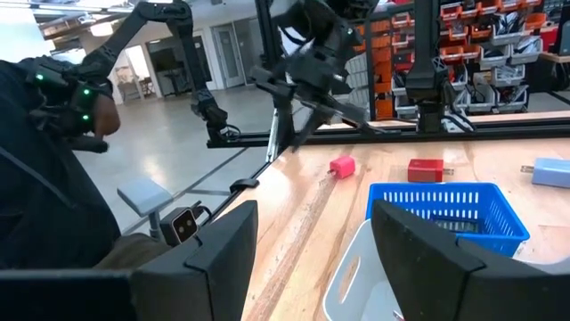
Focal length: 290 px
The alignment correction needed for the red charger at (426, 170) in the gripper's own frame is 22.1 cm right and 12.4 cm down.
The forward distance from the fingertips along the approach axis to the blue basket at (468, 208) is 22.3 cm.
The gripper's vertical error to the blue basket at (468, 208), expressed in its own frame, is 12.6 cm down.
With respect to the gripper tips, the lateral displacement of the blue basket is 22.0 cm right.
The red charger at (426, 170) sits 42.8 cm from the gripper's fingertips.
